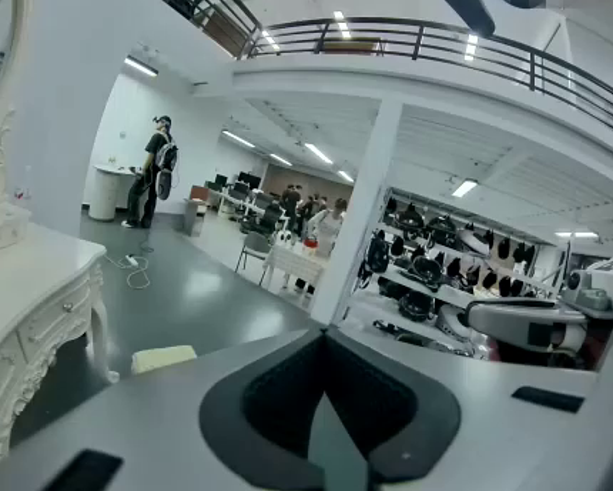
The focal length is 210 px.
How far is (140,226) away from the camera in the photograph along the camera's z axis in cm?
289.9

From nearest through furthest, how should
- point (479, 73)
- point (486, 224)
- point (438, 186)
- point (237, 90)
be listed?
1. point (479, 73)
2. point (486, 224)
3. point (237, 90)
4. point (438, 186)

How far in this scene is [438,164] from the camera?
3163mm

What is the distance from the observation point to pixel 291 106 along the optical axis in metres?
3.240

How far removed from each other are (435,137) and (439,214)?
1.211 metres

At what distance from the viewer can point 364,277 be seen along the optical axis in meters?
2.034

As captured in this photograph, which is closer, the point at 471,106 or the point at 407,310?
the point at 471,106

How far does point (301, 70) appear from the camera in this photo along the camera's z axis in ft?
6.805

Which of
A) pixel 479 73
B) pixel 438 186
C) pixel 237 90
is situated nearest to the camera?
pixel 479 73

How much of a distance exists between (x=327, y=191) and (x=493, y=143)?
4161 mm

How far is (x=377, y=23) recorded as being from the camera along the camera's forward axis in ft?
5.775

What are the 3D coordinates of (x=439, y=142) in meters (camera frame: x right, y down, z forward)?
(1.828, -1.405, 2.443)

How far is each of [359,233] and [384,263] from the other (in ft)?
1.210

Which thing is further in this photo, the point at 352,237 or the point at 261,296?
the point at 261,296

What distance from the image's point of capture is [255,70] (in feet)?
7.706

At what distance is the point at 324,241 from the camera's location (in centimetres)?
280.5

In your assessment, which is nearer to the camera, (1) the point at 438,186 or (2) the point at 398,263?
(2) the point at 398,263

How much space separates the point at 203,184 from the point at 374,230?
406.6 centimetres

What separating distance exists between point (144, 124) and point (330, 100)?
3.093m

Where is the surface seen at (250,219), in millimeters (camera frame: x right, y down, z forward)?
(-1556, -711, 5872)

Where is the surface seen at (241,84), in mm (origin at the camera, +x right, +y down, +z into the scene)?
(-962, -2226, 2529)

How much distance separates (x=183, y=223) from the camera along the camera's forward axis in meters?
4.202

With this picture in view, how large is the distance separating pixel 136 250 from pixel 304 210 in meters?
4.292
